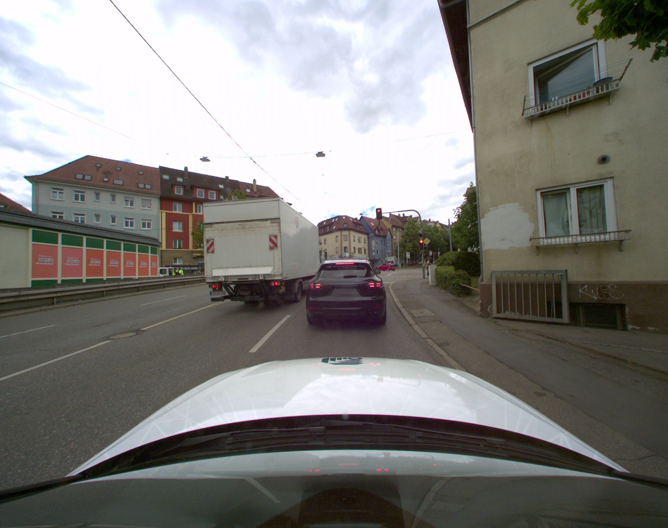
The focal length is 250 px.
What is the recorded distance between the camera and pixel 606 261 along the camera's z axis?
16.8ft

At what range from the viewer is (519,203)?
5.94m

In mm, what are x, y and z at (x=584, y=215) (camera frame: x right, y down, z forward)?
(5319, -994, 5409)

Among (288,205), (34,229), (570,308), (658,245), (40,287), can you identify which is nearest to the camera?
(658,245)

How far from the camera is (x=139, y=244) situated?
17.0 meters

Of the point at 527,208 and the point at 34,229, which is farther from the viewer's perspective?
the point at 34,229

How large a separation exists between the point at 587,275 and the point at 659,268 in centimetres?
99

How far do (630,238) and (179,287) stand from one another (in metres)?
21.0

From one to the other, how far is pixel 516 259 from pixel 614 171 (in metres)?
2.38

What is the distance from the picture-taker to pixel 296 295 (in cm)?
951

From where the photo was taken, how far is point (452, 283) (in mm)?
8804

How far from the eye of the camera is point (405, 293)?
10.7 meters

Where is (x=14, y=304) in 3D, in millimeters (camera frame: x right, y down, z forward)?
(-11549, 1469, 8900)

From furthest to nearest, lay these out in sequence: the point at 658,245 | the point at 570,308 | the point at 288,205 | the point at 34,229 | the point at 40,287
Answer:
the point at 34,229 → the point at 40,287 → the point at 288,205 → the point at 570,308 → the point at 658,245

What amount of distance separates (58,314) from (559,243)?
14.7 m

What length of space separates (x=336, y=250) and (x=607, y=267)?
218 feet

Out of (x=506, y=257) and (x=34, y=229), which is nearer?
(x=506, y=257)

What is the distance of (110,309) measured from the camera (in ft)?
30.7

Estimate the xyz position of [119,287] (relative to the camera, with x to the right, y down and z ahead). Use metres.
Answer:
(-11.46, 1.28, 13.07)

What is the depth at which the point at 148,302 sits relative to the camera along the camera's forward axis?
10.7 metres

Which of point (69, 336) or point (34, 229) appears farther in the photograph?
point (34, 229)

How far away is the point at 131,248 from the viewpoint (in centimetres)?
1638

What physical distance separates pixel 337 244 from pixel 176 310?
205 ft
